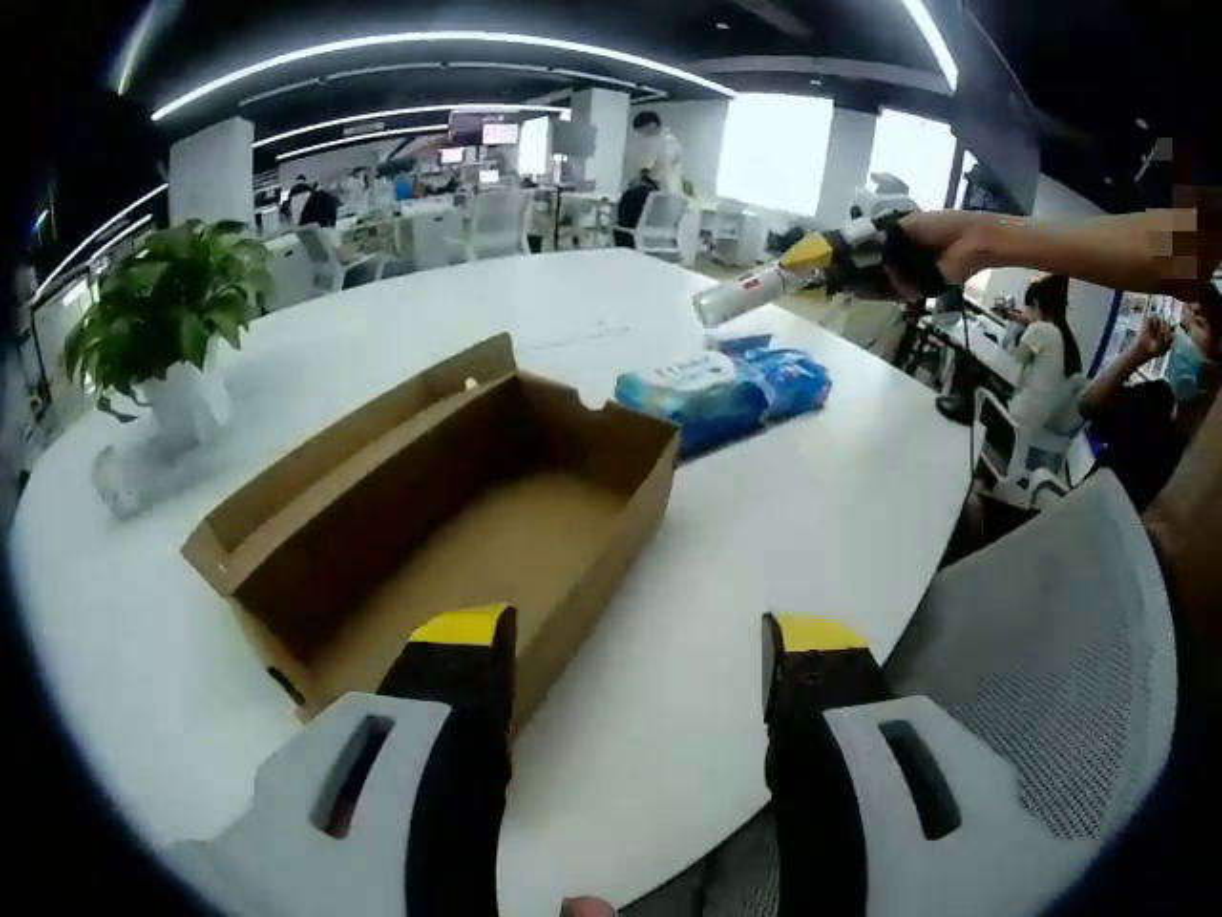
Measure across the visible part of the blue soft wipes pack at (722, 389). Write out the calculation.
True size ≈ 9.9 cm
Edge pixels: (712, 352), (736, 438)
Apparent size = √((736 - 712)² + (438 - 352)²) = 89 px
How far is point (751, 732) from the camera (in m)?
0.195
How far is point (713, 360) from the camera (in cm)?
43.4
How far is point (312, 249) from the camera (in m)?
1.688
